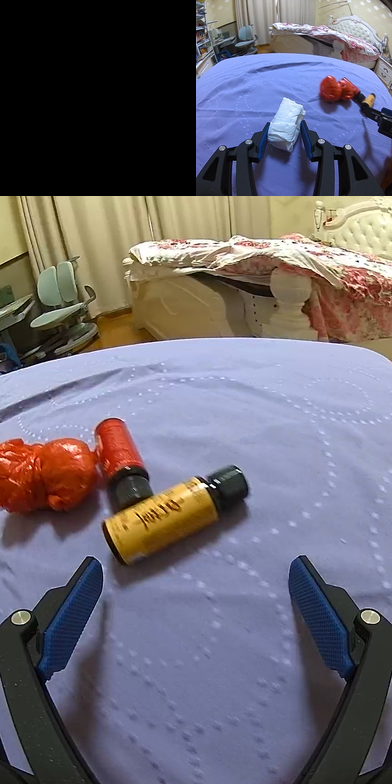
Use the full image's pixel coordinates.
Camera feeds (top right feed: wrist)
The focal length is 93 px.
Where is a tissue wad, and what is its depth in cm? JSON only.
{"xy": [286, 125], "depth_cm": 9.5}
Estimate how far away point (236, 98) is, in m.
0.174
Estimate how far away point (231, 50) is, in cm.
195.3
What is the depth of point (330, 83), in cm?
13.9
